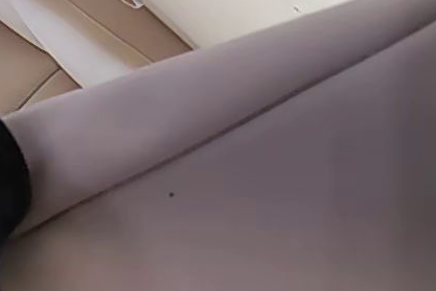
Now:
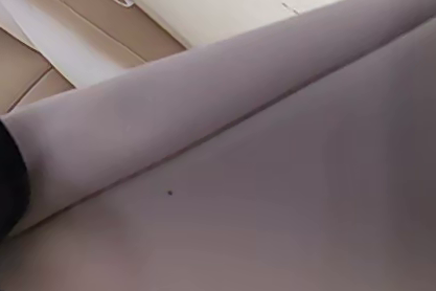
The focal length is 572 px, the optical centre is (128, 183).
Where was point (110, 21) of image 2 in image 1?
[118, 22]
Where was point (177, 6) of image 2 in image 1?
[186, 9]
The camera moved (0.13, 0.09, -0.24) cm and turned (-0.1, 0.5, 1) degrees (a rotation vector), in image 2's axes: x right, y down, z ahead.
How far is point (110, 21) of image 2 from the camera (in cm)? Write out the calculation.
Same point in image 1: (118, 22)
Lens distortion: small
With the camera's turn undone = (118, 22) rotated by (0.1, -0.5, -1) degrees = (110, 21)
Shift in x = 110 - 110 = 0 px, too small to triangulate
Depth ~ 57.6 cm
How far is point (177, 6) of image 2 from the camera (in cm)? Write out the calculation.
Same point in image 1: (186, 9)
Lens distortion: small
With the camera's turn undone = (186, 9) rotated by (0.1, -0.5, -1) degrees = (178, 7)
Shift in x = 178 - 177 = 1 px, too small to triangulate
Depth ~ 50.7 cm
